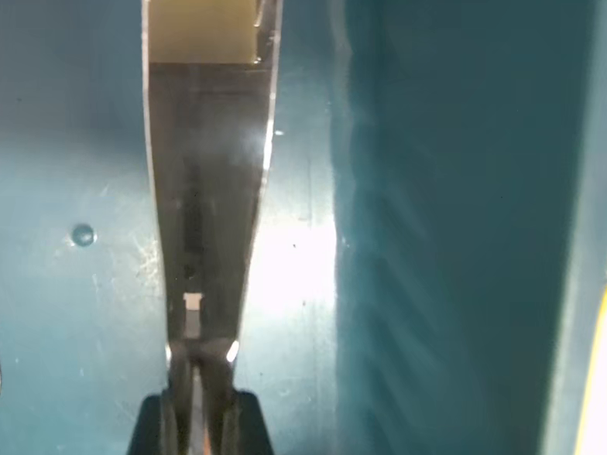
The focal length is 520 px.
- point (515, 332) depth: 9cm
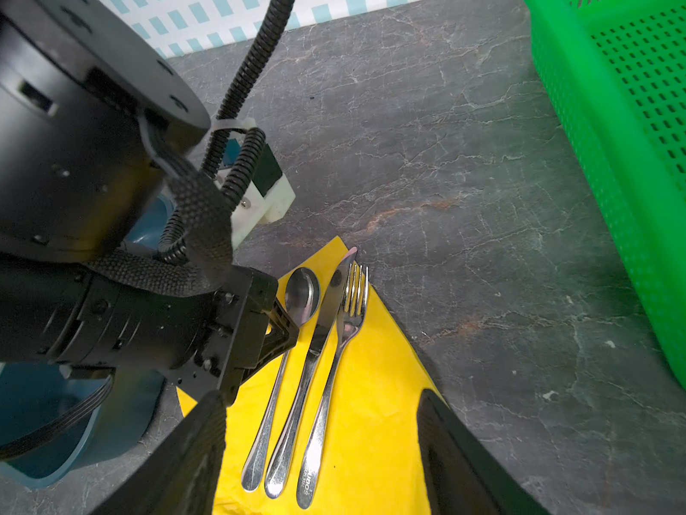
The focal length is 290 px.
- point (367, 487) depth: 20cm
